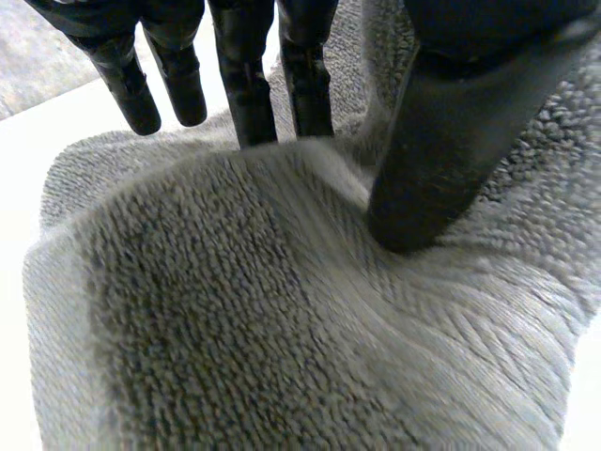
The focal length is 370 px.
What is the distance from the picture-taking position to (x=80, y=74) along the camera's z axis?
56.2cm

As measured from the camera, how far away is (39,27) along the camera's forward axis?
511 millimetres

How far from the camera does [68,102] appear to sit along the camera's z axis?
50.9cm

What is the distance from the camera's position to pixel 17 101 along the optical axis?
1.672 feet

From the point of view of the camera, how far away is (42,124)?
1.493 feet

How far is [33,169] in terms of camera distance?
14.28 inches

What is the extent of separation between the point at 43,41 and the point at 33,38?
0.01 m

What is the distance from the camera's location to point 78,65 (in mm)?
556

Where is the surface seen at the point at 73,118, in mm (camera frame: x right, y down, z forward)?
(-282, -136, 453)

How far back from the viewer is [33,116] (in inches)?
19.21

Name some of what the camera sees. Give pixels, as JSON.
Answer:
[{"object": "towel", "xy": [236, 330]}]

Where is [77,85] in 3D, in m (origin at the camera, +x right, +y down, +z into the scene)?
(-0.343, -0.220, 0.560)

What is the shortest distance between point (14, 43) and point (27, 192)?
0.996ft
